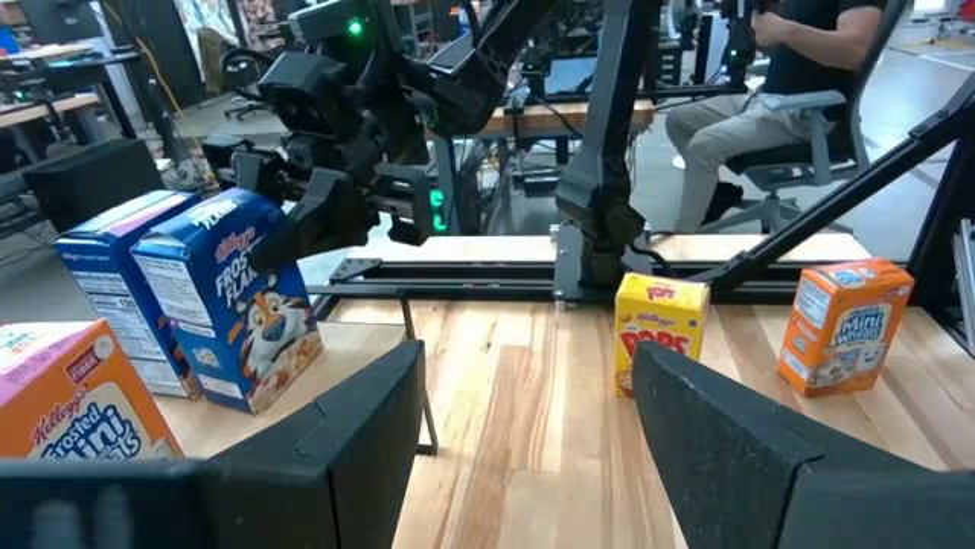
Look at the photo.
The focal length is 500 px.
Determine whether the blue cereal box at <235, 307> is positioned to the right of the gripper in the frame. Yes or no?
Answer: no
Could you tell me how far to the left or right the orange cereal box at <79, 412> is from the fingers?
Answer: Estimate: 16.9 cm left.
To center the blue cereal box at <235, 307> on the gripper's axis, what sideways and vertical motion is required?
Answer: You'd move 16.1 cm left and 5.9 cm down.
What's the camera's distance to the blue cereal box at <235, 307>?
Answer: It's about 28.8 cm away.
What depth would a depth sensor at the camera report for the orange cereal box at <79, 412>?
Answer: I'd say 18.9 cm.
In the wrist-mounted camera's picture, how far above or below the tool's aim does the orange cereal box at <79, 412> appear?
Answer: You need 5.8 cm down.
